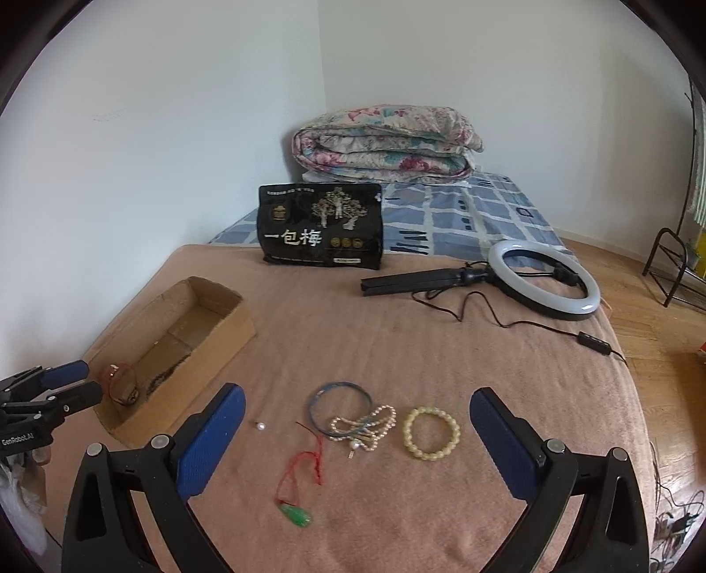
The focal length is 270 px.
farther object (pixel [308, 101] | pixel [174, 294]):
pixel [308, 101]
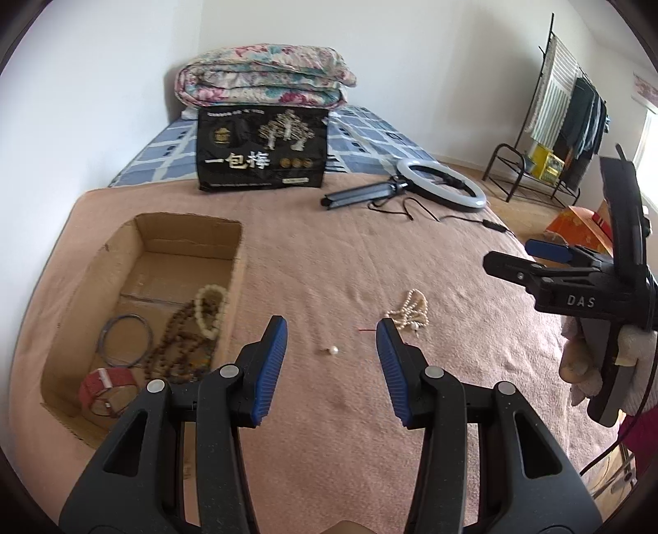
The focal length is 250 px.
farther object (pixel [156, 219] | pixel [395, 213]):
pixel [395, 213]
